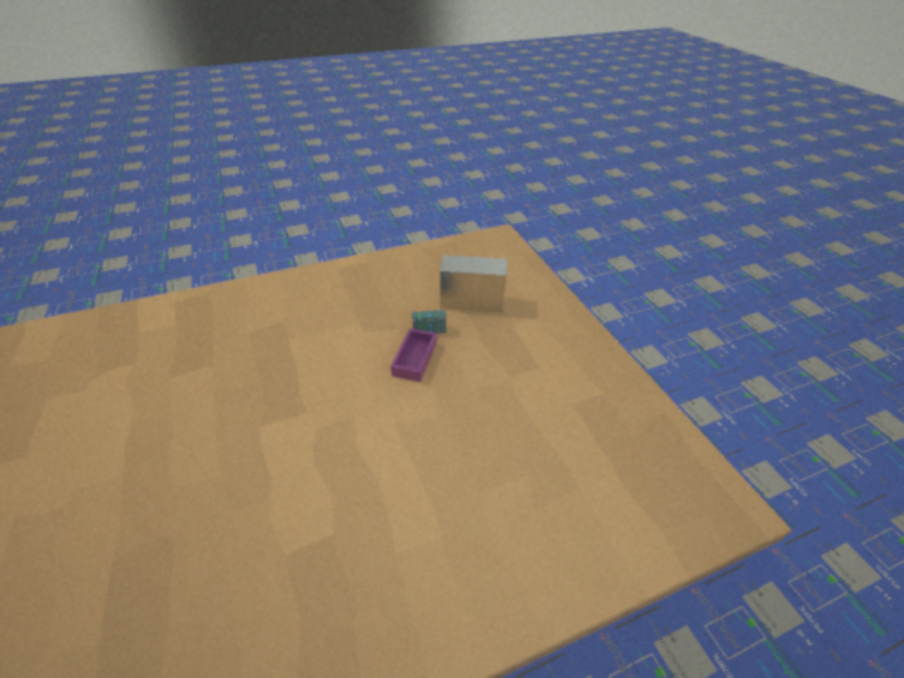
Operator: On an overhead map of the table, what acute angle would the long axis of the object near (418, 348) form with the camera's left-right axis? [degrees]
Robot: about 75 degrees
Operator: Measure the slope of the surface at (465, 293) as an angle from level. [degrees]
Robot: about 90 degrees
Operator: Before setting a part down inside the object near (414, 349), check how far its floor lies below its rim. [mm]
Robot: about 18 mm
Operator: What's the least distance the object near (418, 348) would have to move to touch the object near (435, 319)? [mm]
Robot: about 8 mm
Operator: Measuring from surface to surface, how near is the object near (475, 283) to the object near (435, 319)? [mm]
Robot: about 44 mm
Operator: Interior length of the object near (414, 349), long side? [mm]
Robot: about 76 mm
